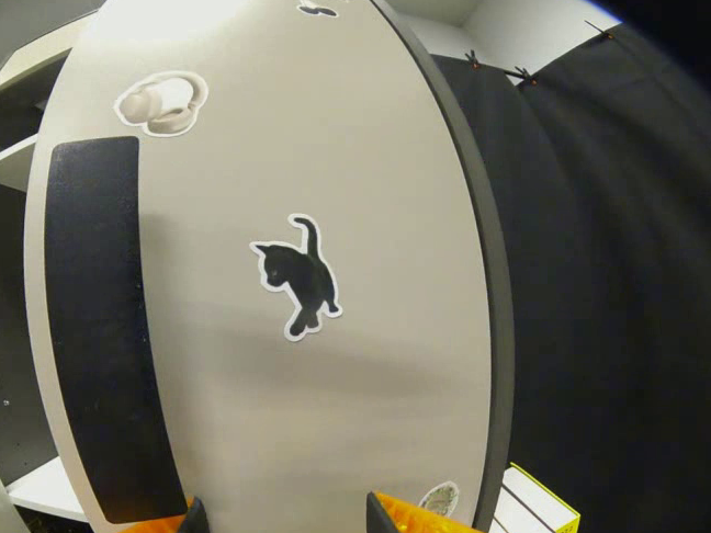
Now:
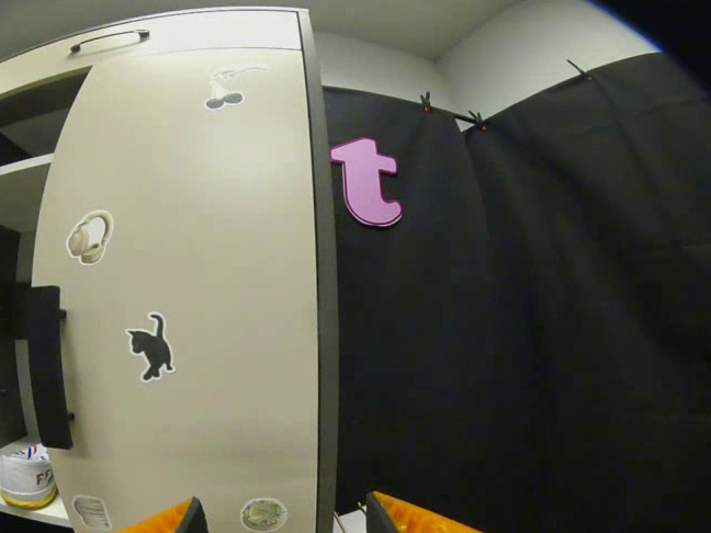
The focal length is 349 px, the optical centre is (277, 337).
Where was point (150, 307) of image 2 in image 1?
[291, 210]
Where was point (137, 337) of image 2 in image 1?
[274, 256]
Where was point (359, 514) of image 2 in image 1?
[513, 503]
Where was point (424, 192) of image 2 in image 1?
[496, 144]
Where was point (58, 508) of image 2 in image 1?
out of view
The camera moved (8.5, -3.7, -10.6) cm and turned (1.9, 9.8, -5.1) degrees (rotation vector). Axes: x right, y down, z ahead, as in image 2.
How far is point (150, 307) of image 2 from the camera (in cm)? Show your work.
In image 1: (291, 210)
Lens distortion: too large to triangulate
Estimated depth ≈ 26.8 cm
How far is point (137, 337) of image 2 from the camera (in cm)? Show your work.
In image 1: (274, 256)
Lens distortion: too large to triangulate
Estimated depth ≈ 26.7 cm
